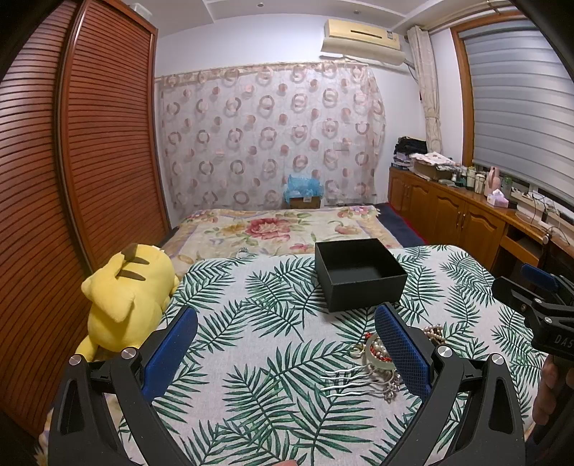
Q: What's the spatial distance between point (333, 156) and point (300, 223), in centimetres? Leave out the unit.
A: 111
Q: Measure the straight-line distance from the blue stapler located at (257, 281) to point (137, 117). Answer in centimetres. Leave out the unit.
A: not visible
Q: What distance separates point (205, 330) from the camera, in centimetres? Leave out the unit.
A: 30
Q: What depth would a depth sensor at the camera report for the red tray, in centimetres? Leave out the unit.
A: not in view
